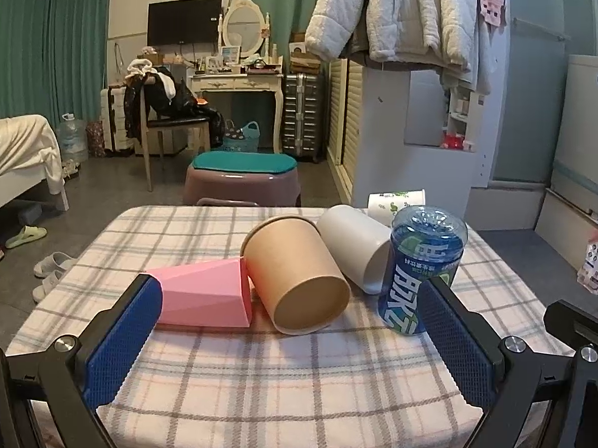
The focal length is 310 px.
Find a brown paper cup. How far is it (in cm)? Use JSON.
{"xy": [299, 282], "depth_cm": 23.7}
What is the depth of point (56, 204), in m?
1.50
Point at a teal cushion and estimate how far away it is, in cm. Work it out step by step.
Position in the image: (225, 161)
Edge pixels: (194, 159), (296, 165)
Size in pixels = √((296 - 194)² + (165 - 159)²) = 102 px
Real size ≈ 31.6 cm
Depth = focal length · real size / size in pixels = 310 · 31.6 / 102 = 96.0 cm
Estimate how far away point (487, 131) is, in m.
1.30
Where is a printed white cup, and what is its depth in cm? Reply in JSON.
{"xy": [357, 241], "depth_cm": 31.5}
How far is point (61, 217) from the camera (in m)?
1.47
